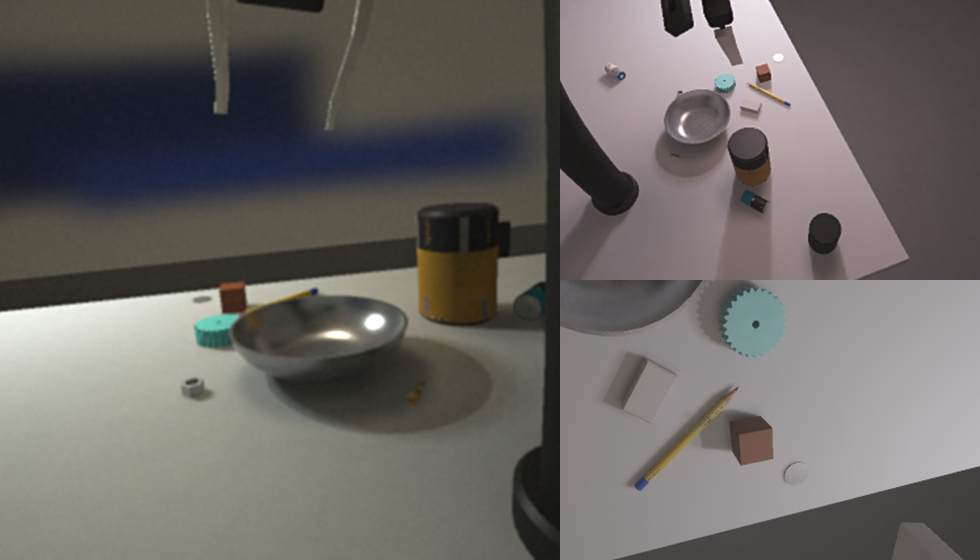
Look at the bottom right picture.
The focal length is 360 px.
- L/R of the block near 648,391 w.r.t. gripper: left
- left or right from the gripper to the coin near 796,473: right
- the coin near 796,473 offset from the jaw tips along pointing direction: 239 millimeters
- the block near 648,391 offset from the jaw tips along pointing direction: 186 millimeters
